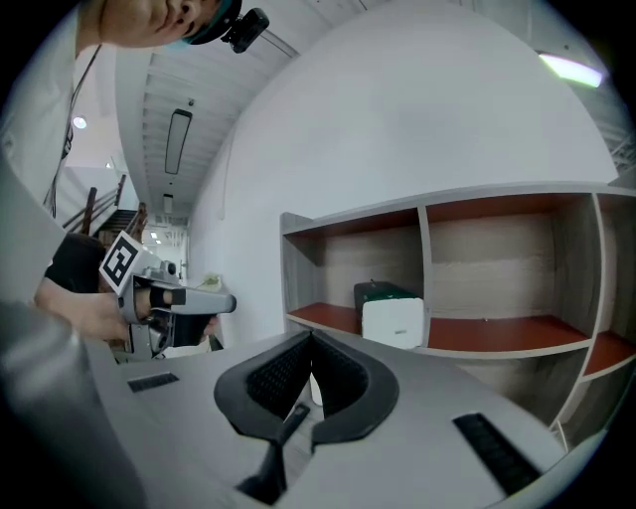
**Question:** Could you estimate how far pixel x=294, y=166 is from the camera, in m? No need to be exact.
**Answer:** About 0.55 metres from the camera.

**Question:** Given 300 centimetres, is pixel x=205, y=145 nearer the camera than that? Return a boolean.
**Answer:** true

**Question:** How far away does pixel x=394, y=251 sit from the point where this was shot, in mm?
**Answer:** Looks like 333 millimetres.

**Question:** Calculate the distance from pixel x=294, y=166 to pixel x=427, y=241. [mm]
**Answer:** It's about 548 millimetres.

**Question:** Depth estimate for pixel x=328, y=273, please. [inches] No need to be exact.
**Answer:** 18 inches.

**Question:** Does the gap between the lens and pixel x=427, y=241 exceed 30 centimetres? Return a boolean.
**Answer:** false

